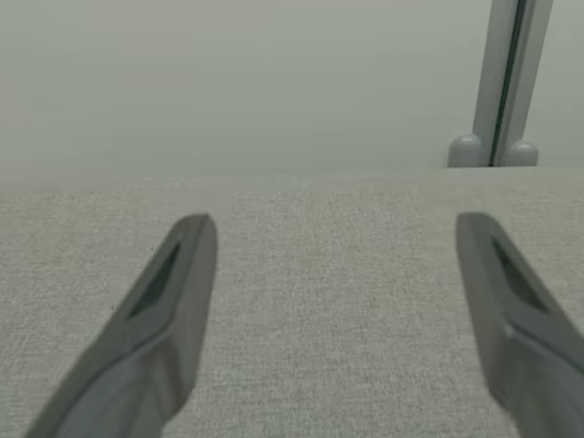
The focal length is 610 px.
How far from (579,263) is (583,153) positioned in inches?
19.28

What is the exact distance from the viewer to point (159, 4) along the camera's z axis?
25.87 inches

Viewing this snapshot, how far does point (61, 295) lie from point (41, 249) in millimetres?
51

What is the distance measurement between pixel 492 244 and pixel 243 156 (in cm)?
67.9

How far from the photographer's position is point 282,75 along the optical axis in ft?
2.298

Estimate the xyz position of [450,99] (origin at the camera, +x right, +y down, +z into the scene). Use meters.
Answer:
(0.192, -0.145, 0.716)

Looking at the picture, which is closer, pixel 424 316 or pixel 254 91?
pixel 424 316

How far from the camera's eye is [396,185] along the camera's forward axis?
396mm

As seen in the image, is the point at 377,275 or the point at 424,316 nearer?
the point at 424,316

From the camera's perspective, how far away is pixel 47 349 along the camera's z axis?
280 millimetres

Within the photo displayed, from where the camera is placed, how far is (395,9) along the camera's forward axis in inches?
25.79

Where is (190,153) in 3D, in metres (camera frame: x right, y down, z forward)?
(-0.123, -0.081, 0.762)

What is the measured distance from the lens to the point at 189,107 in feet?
2.384

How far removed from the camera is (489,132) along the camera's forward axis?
0.743 m

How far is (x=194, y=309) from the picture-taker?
0.296ft

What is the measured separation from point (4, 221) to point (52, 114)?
384 mm

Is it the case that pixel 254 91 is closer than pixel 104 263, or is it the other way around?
pixel 104 263

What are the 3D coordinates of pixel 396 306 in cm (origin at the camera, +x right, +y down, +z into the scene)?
(5.1, 4.2, 29.0)

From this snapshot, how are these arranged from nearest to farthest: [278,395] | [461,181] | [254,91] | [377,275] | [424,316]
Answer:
[278,395] < [424,316] < [377,275] < [461,181] < [254,91]

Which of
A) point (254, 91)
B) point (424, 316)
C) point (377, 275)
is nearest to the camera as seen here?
point (424, 316)

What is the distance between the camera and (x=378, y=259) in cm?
32.3

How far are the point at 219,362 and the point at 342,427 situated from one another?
0.062 metres

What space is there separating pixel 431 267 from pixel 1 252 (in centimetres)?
23.6
